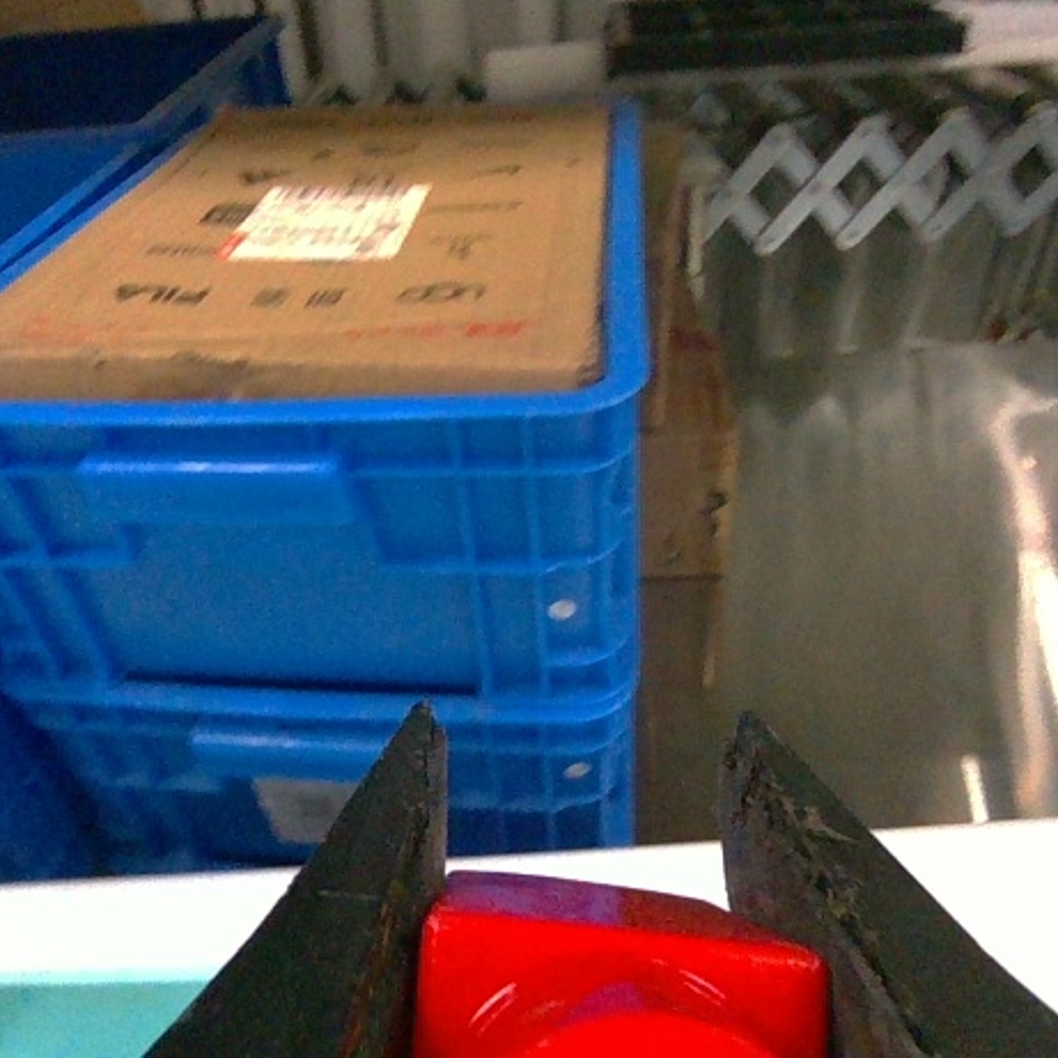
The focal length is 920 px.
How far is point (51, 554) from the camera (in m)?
0.395
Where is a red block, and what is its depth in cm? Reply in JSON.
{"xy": [609, 981], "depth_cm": 7.2}
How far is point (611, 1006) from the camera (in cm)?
7.0
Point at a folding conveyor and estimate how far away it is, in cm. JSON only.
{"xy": [898, 173], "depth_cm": 116.3}
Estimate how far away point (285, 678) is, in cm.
43.5
